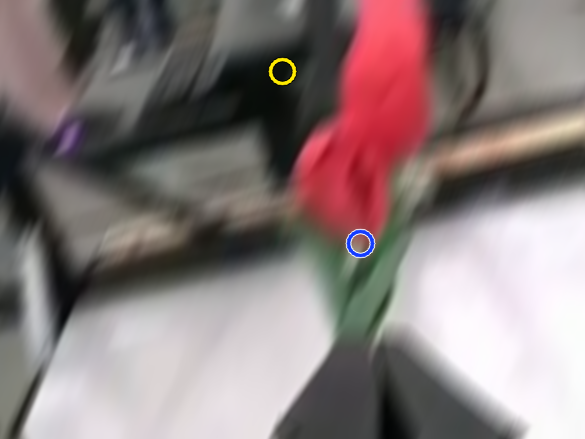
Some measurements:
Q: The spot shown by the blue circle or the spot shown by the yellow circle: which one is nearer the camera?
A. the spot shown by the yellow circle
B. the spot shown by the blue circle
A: B
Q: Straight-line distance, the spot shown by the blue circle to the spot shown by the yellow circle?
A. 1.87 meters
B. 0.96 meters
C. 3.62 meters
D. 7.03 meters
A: B
